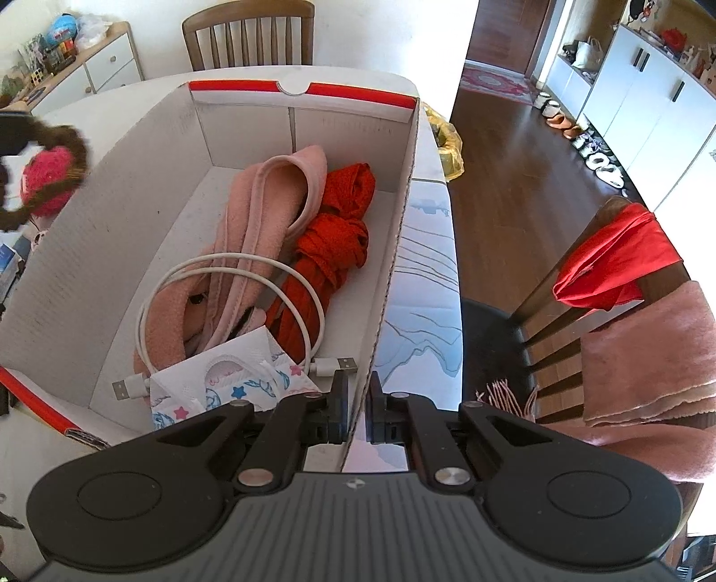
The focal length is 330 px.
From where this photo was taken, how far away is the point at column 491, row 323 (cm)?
Its depth is about 58.4 centimeters.
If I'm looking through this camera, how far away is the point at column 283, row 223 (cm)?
22.1 centimeters or so.
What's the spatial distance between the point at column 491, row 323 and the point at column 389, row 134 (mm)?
Around 443 millimeters.
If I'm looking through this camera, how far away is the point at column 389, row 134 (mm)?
The depth is 249 millimeters.
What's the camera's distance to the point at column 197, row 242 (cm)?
The point at column 197, row 242 sits about 26.5 centimeters away.
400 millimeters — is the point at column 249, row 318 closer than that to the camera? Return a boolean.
True
